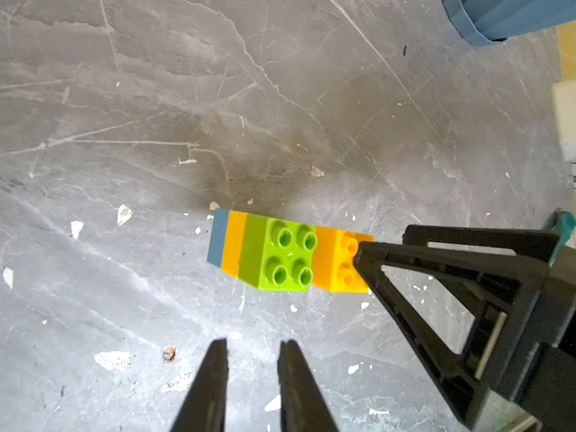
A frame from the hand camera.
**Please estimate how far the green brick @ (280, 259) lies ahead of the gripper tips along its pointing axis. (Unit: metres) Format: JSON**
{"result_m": 0.076}

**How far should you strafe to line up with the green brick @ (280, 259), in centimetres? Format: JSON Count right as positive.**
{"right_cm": 1.7}

